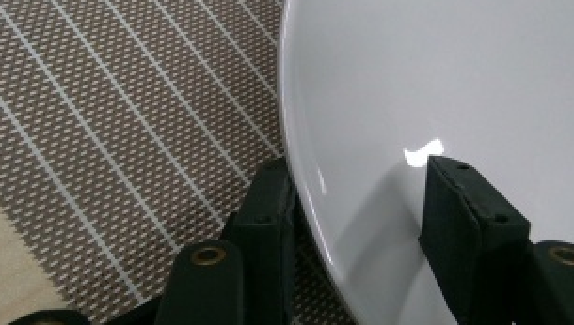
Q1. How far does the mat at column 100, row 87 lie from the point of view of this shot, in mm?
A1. About 120 millimeters.

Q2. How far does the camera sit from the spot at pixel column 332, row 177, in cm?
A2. About 9.2 centimeters.

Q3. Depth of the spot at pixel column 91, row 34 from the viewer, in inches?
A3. About 5.0 inches.

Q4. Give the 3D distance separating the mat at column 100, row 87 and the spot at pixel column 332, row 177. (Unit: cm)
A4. About 7.2 centimeters.

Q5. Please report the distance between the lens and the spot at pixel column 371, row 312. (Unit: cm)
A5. About 8.2 centimeters.

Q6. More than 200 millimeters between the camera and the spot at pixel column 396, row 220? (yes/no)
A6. No.

